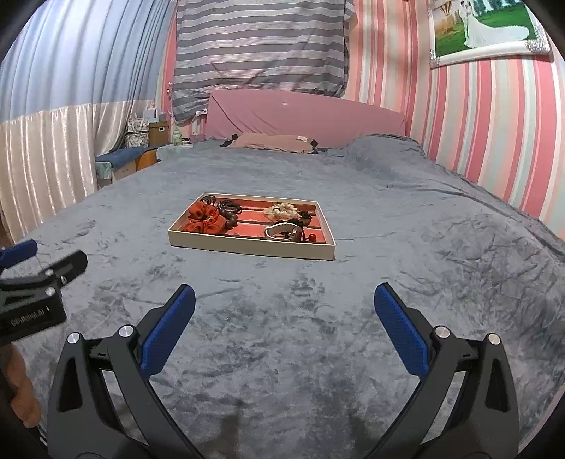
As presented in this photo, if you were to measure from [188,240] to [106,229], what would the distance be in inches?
10.11

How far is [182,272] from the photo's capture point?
1.117 ft

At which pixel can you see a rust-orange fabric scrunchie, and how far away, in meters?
(205, 220), 0.454 meters

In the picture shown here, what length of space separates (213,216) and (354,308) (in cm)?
34.1

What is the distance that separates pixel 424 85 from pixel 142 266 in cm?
235.7

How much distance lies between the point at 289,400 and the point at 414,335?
0.19 m

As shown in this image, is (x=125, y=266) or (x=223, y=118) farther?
(x=223, y=118)

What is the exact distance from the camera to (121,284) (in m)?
0.28

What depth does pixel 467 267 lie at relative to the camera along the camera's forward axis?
365 millimetres

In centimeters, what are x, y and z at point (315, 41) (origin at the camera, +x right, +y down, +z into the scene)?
(31.6, -174.3, 151.7)

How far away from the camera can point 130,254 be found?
0.36 meters

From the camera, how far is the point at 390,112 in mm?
1814

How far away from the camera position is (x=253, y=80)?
1.79 meters

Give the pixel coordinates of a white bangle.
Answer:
(279,231)

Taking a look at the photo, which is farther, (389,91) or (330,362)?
(389,91)

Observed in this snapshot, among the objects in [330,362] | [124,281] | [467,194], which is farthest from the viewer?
[467,194]

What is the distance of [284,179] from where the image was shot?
36.11 inches

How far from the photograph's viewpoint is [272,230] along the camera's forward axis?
1.541 ft

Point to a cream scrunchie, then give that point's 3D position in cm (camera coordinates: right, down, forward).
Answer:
(283, 211), at (0.2, -3.6, 58.7)

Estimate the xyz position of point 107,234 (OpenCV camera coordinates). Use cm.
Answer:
(-42.2, 2.3, 40.1)
